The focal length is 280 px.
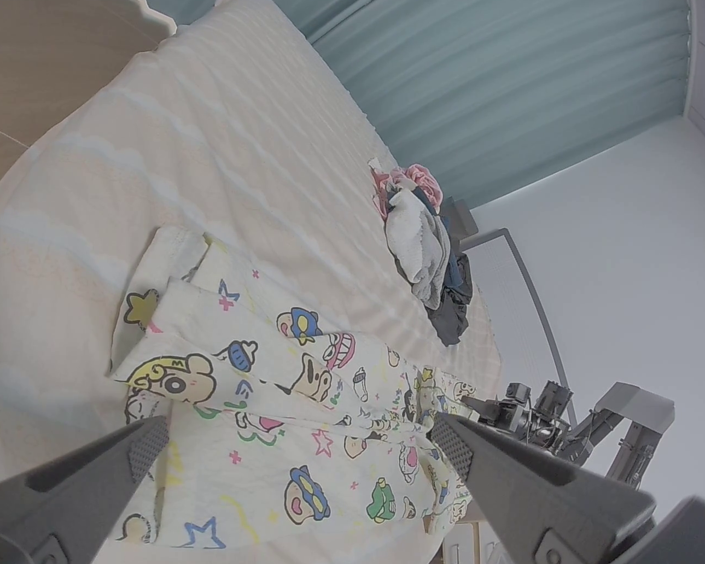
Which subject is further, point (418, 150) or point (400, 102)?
point (418, 150)

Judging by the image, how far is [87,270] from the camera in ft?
0.34

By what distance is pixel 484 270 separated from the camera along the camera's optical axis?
1.98 metres

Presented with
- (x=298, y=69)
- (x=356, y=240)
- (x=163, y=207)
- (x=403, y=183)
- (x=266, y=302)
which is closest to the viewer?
(x=163, y=207)

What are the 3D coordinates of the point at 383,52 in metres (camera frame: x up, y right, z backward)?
(1.109, 0.194, -1.161)

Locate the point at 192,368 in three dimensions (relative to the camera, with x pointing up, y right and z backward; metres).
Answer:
(-0.040, -0.071, -0.113)

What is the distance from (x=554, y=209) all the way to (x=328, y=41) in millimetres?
1861

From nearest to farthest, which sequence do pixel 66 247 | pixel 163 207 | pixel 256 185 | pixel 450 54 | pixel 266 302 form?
1. pixel 66 247
2. pixel 163 207
3. pixel 266 302
4. pixel 256 185
5. pixel 450 54

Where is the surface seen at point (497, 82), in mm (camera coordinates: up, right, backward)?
(1096, 854, -1332)

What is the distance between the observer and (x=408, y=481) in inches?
11.52

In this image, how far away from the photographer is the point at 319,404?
0.18m

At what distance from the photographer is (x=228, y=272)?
0.17 metres

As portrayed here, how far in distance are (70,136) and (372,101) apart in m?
1.58

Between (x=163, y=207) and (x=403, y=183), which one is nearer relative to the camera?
(x=163, y=207)

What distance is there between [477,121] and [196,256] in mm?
1911

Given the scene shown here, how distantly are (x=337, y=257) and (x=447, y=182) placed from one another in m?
1.93

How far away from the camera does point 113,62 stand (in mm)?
547

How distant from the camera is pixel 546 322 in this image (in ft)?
5.33

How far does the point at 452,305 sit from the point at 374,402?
56.4 centimetres

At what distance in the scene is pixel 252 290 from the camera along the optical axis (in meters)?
0.19

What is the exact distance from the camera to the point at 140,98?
0.563 feet

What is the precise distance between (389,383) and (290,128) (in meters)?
0.39

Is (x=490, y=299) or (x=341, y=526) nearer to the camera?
(x=341, y=526)
